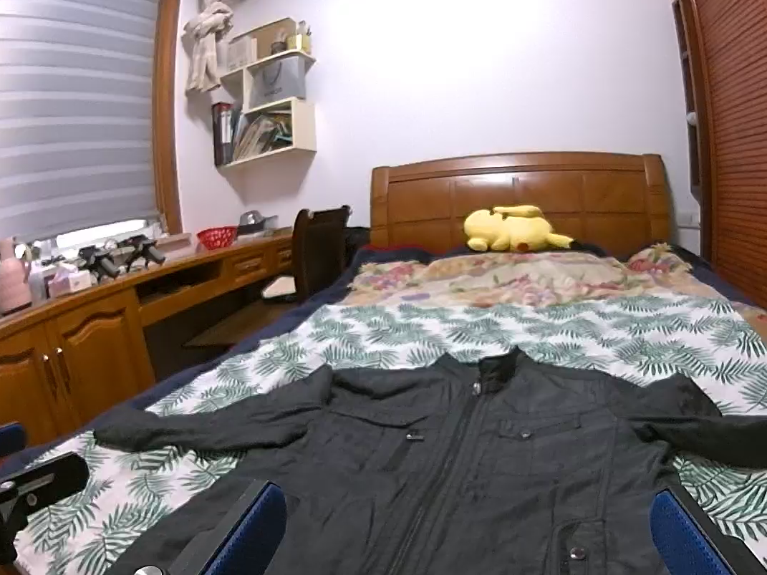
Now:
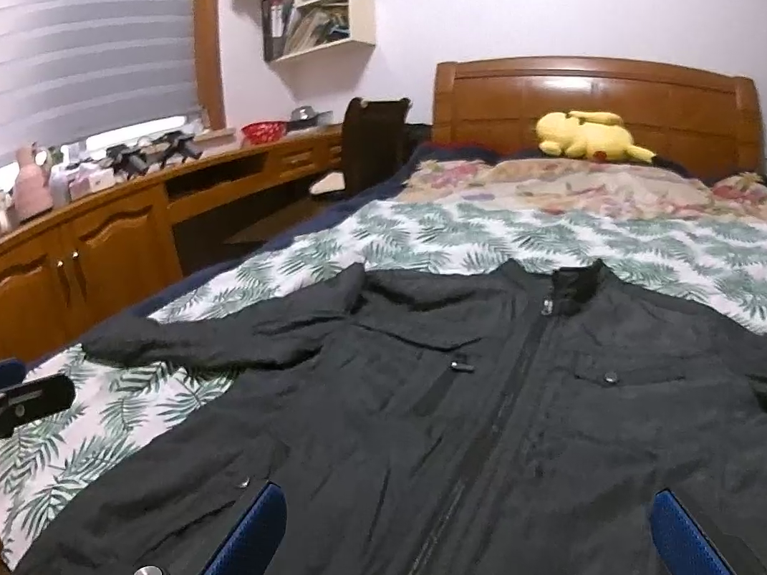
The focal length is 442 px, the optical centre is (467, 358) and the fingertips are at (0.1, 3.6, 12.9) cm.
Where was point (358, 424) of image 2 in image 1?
[346, 480]
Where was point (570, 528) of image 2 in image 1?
[497, 526]
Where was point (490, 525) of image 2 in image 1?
[444, 530]
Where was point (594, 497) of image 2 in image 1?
[513, 507]
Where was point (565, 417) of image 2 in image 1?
[492, 464]
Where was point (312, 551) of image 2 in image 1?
[328, 558]
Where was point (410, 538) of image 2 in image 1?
[393, 543]
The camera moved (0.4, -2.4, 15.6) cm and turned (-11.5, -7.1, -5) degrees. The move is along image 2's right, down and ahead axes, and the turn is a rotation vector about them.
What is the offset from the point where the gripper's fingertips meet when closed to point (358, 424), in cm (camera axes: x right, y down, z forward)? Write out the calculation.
Match in image 1: (346, 480)
Lens distortion: too large to triangulate
Estimated depth ~ 35.2 cm
Right of the camera ~ -8.9 cm
Down from the camera ~ 5.4 cm
Offset = (right, down, depth) - fingertips = (-8.9, 5.4, 35.2) - (0.1, 3.6, 12.9) = (-9.0, 1.8, 22.3) cm
Would closing now pinch that exact spot? no
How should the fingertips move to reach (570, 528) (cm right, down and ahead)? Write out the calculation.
Match in image 1: (497, 526)
Lens distortion: small
With the camera's turn undone = (497, 526) rotated by (11.5, 7.1, 5) degrees = (539, 436)
Disparity in y = 436 - 528 = -92 px
Pixels from centre = 436 - 358 = 78 px
Depth = (focal length * move down - pixels from centre * move ahead) / disparity = (442 * (-2.4) - 78 * 15.6) / (-92) = (-1060.8 - 1216.8) / (-92) = -2277.6 / (-92) = 24.8 cm
Right of the camera ~ 6.2 cm
Down from the camera ~ 10.2 cm
Offset = (right, down, depth) - fingertips = (6.2, 10.2, 24.8) - (0.1, 3.6, 12.9) = (6.1, 6.6, 11.9) cm
Would closing now pinch that exact spot? no
